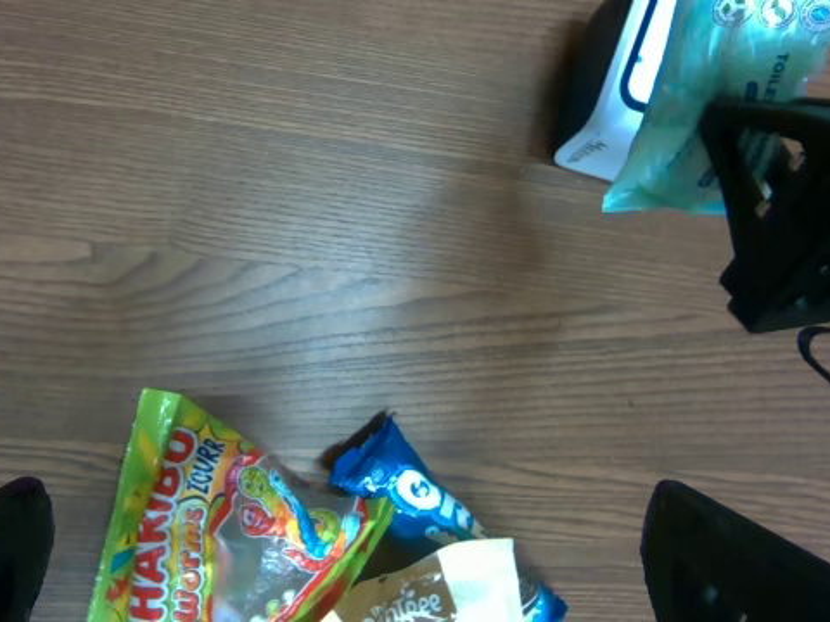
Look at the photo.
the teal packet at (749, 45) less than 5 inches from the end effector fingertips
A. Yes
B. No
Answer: B
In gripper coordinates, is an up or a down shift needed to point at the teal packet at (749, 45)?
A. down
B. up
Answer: B
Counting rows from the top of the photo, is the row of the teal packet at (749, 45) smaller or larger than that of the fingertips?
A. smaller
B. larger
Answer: A
